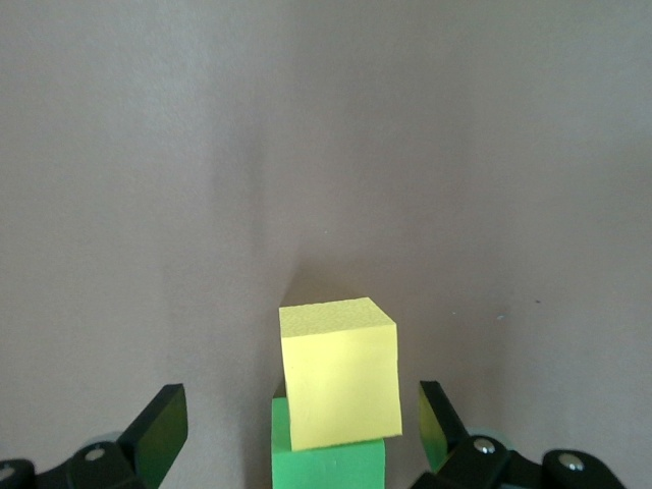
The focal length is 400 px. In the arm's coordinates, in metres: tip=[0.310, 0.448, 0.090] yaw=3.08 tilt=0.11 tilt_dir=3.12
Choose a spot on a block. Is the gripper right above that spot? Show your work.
Block: at (340, 348)
Going straight down, the gripper lands at: (300, 369)
Error right in the image ≈ 0.019 m
Error up in the image ≈ 0.008 m
Image right, in the arm's axes = (cos(yaw), sin(yaw)) = (cos(3.08), sin(3.08)) = (-0.998, 0.062)
Image up, in the arm's axes = (-sin(yaw), cos(yaw)) = (-0.062, -0.998)
Move = error right * image right + error up * image up = 0.019 * (-0.998, 0.062) + 0.008 * (-0.062, -0.998) = (-0.019, -0.007) m
Goal = tip + move = (0.310, 0.448) + (-0.019, -0.007) = (0.291, 0.441) m
Length of the move = sqrt((-0.019)^2 + (-0.007)^2) = 0.02025 m
Lined up (within 0.02 m)? 0.02025 >= 0.02, so no
